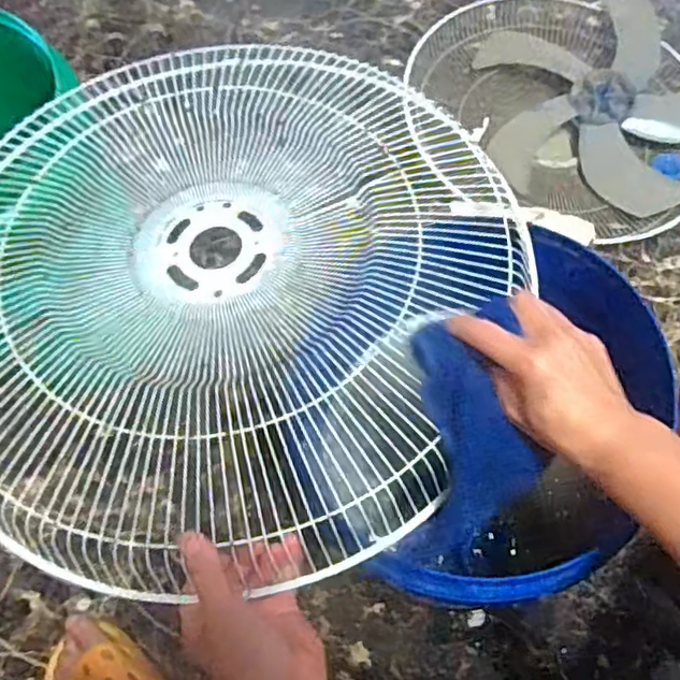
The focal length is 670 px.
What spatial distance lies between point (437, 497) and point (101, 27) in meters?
1.125

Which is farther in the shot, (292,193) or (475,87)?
(475,87)

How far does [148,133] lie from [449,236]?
0.257 metres

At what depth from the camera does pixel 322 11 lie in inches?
49.26

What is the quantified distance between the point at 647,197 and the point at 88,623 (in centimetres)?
94.5

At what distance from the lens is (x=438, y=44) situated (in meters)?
1.133

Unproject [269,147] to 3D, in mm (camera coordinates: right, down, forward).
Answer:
(-52, -149, 550)

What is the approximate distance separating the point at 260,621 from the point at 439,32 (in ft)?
3.362

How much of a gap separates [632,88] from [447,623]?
84.6 cm

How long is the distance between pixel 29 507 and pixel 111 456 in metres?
0.059

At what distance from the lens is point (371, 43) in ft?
3.986

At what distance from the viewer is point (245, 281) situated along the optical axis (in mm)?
508

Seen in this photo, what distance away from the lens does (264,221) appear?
0.526 m

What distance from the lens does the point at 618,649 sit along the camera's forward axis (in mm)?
709

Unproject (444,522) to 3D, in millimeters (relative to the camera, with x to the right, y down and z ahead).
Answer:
(74, 128, 458)

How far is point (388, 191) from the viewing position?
51.9 centimetres

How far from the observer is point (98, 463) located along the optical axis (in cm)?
44.9

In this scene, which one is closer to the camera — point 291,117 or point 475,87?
point 291,117

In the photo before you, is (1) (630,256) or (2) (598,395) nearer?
(2) (598,395)

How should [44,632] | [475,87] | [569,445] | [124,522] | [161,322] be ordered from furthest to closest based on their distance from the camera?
[475,87] → [44,632] → [161,322] → [124,522] → [569,445]

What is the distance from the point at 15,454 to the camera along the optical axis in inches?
17.91

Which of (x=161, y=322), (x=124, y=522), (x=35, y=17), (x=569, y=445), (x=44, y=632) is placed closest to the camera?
(x=569, y=445)

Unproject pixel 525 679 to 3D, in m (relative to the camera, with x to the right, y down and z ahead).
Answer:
(0.216, 0.393, 0.731)
